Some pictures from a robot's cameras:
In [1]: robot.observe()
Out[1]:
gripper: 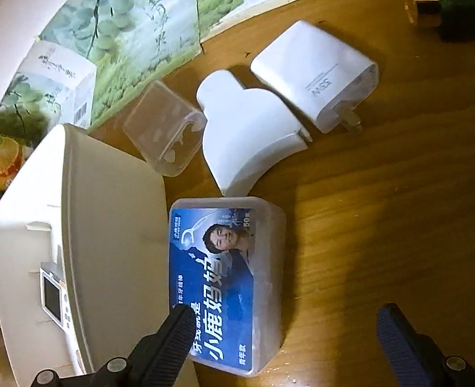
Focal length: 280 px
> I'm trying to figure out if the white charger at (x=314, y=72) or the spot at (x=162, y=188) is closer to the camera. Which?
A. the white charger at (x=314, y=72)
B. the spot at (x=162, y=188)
A
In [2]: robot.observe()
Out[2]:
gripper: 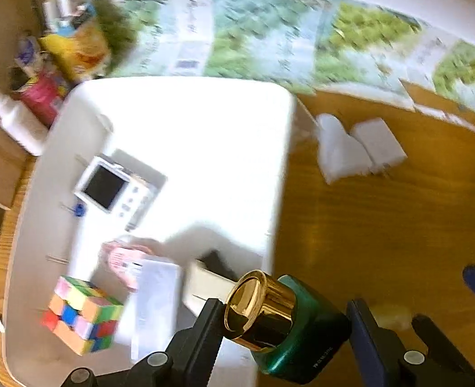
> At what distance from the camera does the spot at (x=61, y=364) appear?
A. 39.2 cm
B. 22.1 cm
B
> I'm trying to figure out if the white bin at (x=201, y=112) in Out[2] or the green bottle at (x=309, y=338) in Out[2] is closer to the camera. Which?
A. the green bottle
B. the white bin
A
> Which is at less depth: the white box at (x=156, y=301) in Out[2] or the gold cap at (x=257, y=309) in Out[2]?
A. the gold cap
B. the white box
A
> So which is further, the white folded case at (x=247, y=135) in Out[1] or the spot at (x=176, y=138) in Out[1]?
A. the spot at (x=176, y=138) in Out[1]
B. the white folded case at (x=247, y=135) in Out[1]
A
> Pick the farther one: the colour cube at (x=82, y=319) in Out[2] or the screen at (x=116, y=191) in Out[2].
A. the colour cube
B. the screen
B
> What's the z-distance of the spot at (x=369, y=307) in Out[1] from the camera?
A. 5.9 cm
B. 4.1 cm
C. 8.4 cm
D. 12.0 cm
D
